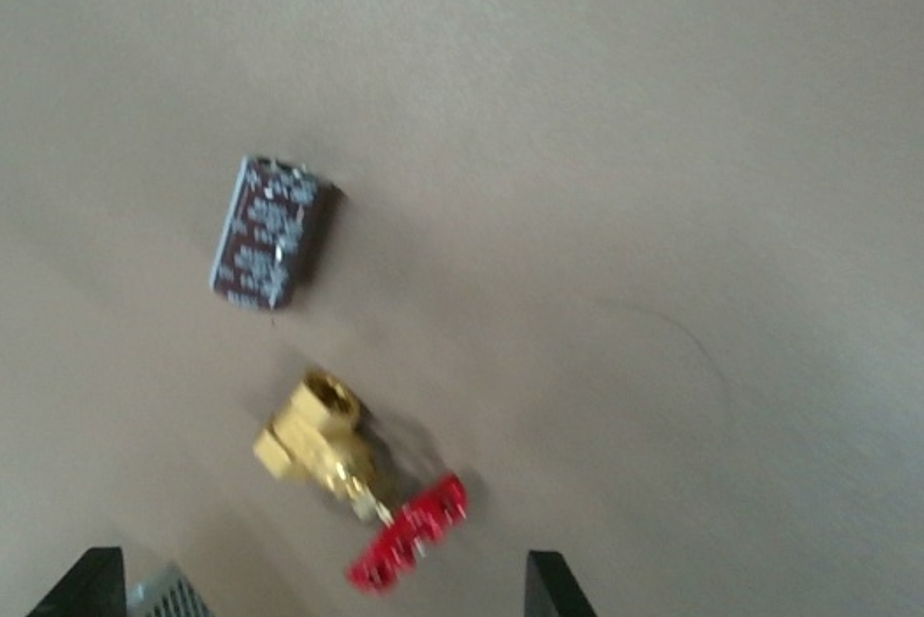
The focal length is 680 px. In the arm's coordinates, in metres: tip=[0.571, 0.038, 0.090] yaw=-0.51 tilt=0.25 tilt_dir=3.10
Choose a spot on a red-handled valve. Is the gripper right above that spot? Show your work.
Red-handled valve: pixel (422, 522)
Where the gripper would land: (397, 444)
Error right in the image ≈ 0.016 m
Error up in the image ≈ -0.010 m
Image right, in the arm's axes = (cos(yaw), sin(yaw)) = (cos(-0.51), sin(-0.51)) = (0.873, -0.488)
Image up, in the arm's axes = (-sin(yaw), cos(yaw)) = (0.488, 0.873)
Move = error right · image right + error up · image up = 0.016 · (0.873, -0.488) + (-0.010) · (0.488, 0.873) = (0.009, -0.017) m
Target = tip + move = (0.571, 0.038) + (0.009, -0.017) = (0.580, 0.021) m
Distance to move = √(0.009² + (-0.017)²) = 0.019 m
Lined up (within 0.02 m)? 0.019 < 0.02, so yes
